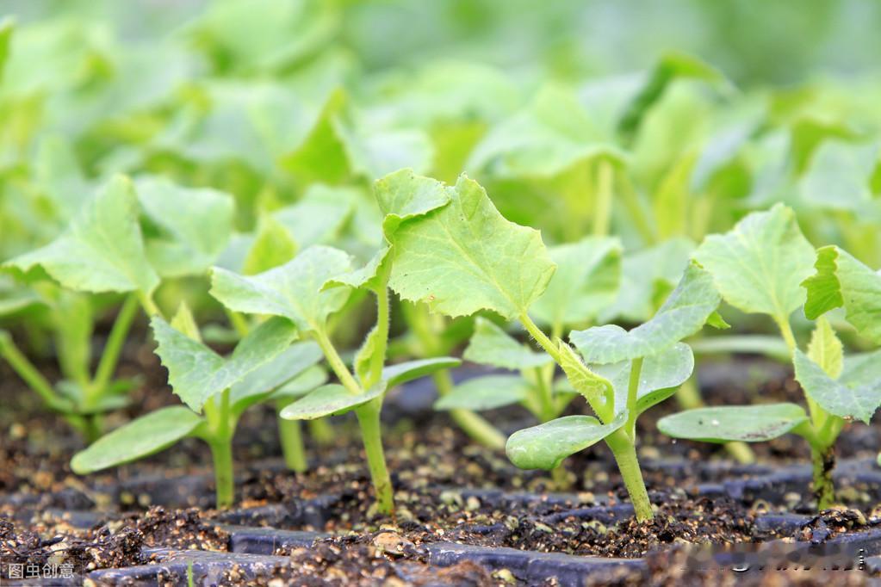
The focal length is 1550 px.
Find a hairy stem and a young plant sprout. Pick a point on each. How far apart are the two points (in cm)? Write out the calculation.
Hairy stem: pixel (376, 454), depth ≈ 47.4 cm
Young plant sprout: pixel (510, 284), depth ≈ 42.7 cm
Gap across the image ≈ 6.5 cm
Depth gap = 47.4 - 42.7 = 4.7 cm
Total distance = sqrt(gap across the image^2 + depth gap^2) = sqrt(6.5^2 + 4.7^2) = 8.0 cm
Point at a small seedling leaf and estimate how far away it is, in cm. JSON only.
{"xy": [734, 423], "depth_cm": 45.1}
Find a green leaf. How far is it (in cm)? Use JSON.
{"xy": [468, 259], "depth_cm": 42.7}
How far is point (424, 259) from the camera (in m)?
0.425
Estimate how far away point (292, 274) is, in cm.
45.6
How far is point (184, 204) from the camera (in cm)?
53.8
